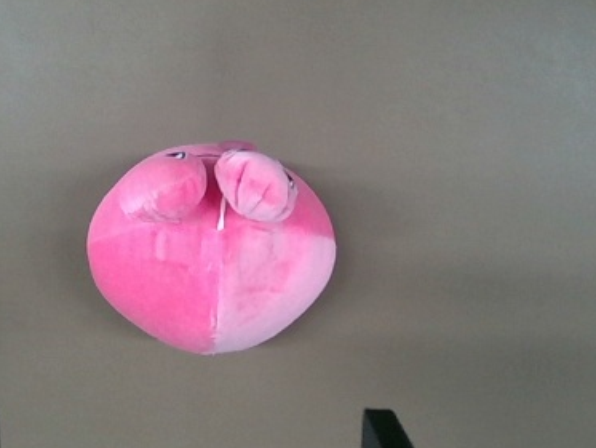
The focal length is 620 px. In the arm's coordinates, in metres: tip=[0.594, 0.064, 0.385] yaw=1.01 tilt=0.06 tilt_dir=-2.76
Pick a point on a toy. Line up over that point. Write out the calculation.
Toy: at (211, 240)
Where the gripper would land: (226, 259)
Gap right in the image ≈ -0.010 m
Gap up in the image ≈ 0.012 m
Image right, in the arm's axes = (cos(yaw), sin(yaw)) = (cos(1.01), sin(1.01)) = (0.532, 0.847)
Image up, in the arm's axes = (-sin(yaw), cos(yaw)) = (-0.847, 0.532)
Move = gap right × image right + gap up × image up = -0.010 × (0.532, 0.847) + 0.012 × (-0.847, 0.532) = (-0.015, -0.002) m
Target = tip + move = (0.594, 0.064) + (-0.015, -0.002) = (0.579, 0.062) m
Length of the move = √((-0.015)² + (-0.002)²) = 0.015 m
Lined up to begin with (within 0.02 m)? 0.015 < 0.02, so yes
